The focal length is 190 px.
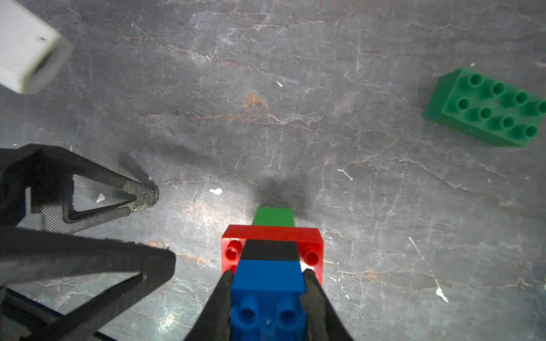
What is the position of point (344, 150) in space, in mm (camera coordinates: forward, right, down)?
(164, 66, -16)

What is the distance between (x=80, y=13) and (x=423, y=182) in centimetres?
32.7

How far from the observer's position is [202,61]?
0.164 m

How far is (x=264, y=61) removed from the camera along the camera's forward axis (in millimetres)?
160

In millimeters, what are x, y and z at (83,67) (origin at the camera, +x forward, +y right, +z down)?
(173, -166, -86)

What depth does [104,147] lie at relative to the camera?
180 mm

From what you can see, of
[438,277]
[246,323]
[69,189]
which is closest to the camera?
[246,323]

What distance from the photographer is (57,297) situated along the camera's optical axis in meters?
0.204

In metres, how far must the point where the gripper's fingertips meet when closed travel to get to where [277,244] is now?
0.021

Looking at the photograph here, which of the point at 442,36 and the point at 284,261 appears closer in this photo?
the point at 284,261

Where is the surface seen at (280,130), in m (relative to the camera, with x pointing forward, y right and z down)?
(0.166, 0.011, -0.032)

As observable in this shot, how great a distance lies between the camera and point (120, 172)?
7.16 inches

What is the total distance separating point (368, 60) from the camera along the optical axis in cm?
15.4

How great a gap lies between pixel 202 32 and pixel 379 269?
0.248 meters

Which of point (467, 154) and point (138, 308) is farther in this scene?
point (138, 308)

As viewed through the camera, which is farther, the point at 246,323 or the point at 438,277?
the point at 438,277

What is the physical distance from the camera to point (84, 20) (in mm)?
168

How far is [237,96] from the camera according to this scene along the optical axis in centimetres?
16.5

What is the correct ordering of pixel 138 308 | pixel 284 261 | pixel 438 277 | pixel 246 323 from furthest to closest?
pixel 138 308 → pixel 438 277 → pixel 284 261 → pixel 246 323

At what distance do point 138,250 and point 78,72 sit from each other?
182mm

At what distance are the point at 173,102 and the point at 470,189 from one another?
0.264 meters

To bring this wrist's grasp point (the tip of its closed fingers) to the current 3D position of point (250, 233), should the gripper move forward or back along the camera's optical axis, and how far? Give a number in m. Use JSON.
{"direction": "forward", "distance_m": 0.030}

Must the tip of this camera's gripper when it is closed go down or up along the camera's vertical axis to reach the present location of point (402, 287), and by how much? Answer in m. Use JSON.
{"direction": "down", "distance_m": 0.049}

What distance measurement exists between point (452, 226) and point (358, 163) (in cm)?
9.6

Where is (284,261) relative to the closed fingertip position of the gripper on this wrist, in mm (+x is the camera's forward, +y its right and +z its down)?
(3, 8, -7)

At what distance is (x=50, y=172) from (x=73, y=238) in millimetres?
102

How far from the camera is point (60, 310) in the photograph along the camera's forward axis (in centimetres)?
20.6
